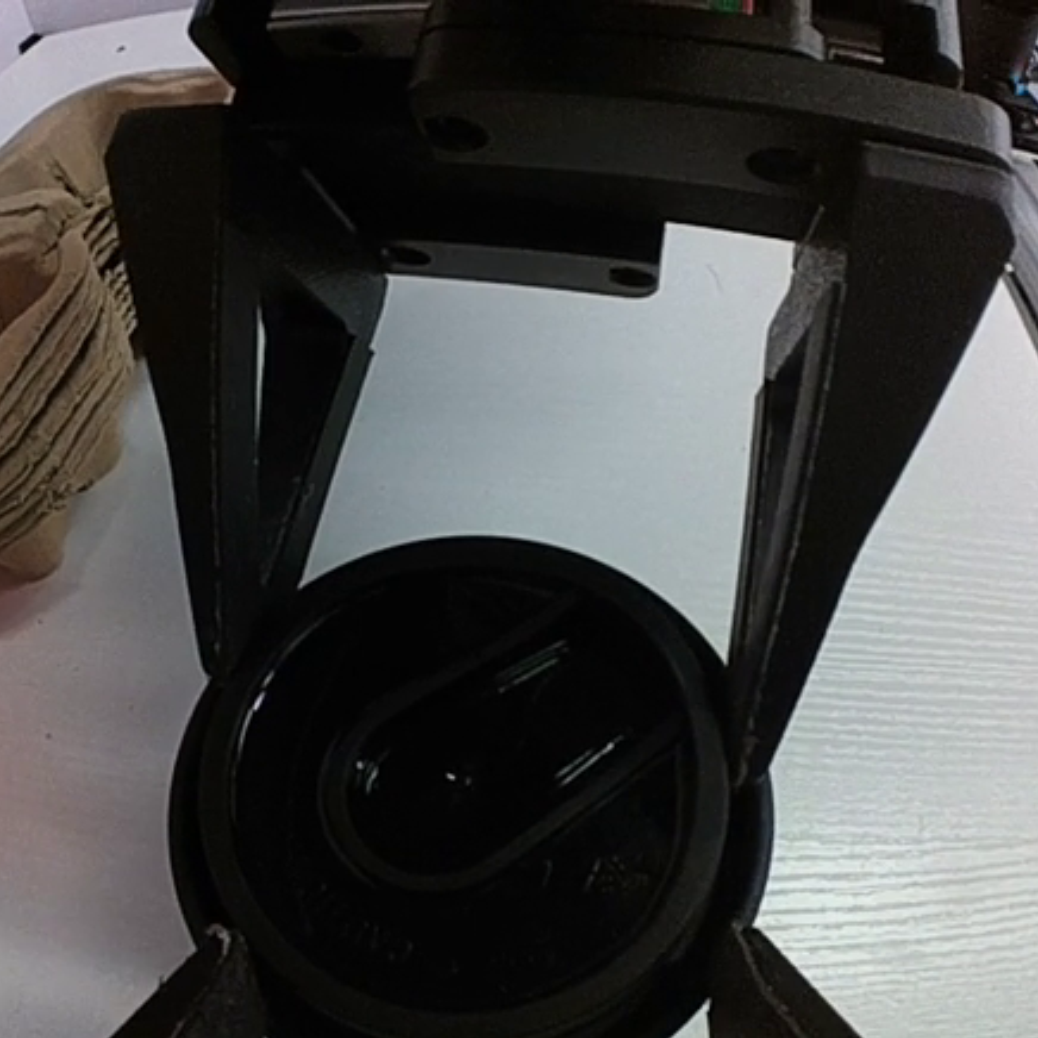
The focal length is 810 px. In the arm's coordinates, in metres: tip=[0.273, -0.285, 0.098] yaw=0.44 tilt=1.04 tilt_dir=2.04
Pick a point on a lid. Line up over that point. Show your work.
Lid: at (467, 813)
Spot straight below the gripper: (488, 976)
Error right in the image ≈ -0.003 m
Error up in the image ≈ 0.021 m
Image right, in the arm's axes = (cos(yaw), sin(yaw)) = (cos(0.44), sin(0.44)) = (0.905, 0.426)
Image up, in the arm's axes = (-sin(yaw), cos(yaw)) = (-0.426, 0.905)
Move = error right · image right + error up · image up = -0.003 · (0.905, 0.426) + 0.021 · (-0.426, 0.905) = (-0.012, 0.018) m
Target = tip + move = (0.273, -0.285) + (-0.012, 0.018) = (0.261, -0.267) m
Length of the move = √((-0.012)² + 0.018²) = 0.022 m
Lined up before moving (within 0.02 m)? 0.022 ≥ 0.02, so no
